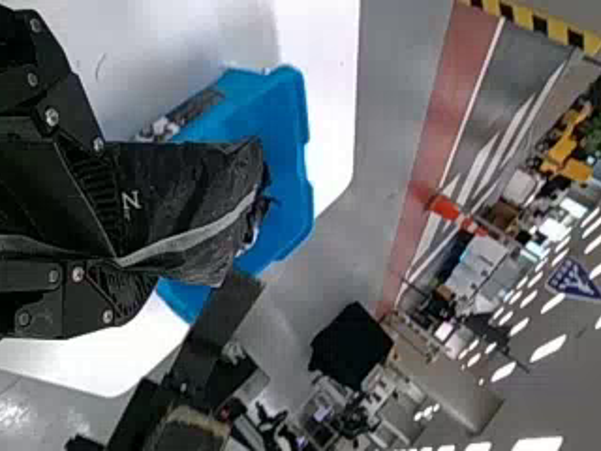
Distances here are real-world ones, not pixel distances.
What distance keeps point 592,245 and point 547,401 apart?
4.14m

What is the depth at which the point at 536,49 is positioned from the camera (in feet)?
14.59

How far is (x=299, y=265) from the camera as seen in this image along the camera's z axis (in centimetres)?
315.5

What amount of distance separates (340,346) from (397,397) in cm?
371.2

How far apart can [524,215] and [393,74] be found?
822.4 centimetres

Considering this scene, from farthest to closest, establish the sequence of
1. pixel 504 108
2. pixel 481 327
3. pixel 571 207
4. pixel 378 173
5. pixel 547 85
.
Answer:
pixel 571 207 → pixel 481 327 → pixel 547 85 → pixel 504 108 → pixel 378 173

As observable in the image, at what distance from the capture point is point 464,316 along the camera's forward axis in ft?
26.99

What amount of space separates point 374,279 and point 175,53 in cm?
526.2

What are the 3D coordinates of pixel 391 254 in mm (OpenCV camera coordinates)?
(1169, 375, 5295)

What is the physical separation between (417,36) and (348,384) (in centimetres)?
381.2

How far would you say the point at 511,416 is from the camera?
5457 mm

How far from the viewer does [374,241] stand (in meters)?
4.32

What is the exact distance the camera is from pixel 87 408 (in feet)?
7.03

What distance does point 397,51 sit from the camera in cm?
227.3

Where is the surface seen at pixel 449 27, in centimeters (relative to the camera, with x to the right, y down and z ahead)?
(94.1, -125.5, 258.1)

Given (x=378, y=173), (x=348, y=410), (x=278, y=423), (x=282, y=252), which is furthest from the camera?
(x=348, y=410)

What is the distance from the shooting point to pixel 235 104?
35.6cm

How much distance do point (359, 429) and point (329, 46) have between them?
777.5 cm

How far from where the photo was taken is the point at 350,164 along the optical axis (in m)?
0.78

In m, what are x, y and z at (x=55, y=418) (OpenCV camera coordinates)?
(-1.225, 0.964, 1.972)

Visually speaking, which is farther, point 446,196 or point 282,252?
point 446,196

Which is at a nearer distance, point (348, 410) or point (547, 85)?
point (547, 85)

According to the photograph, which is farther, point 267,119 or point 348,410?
point 348,410
